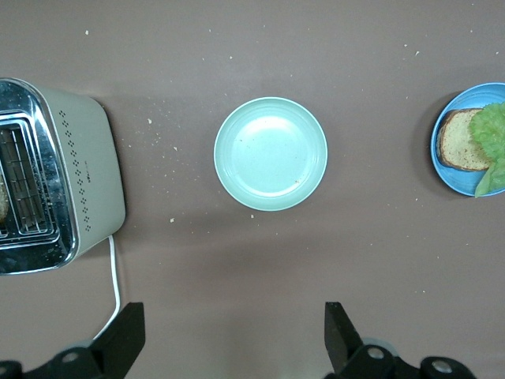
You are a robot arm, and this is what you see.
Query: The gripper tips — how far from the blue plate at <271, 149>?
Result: 41.2 cm.
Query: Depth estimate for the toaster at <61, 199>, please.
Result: 38.6 cm.
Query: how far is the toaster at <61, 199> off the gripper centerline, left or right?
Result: 23.6 cm left.
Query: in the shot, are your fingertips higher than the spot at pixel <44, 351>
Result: Yes.
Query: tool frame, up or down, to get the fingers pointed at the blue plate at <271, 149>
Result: Up.
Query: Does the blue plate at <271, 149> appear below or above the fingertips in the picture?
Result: Above.
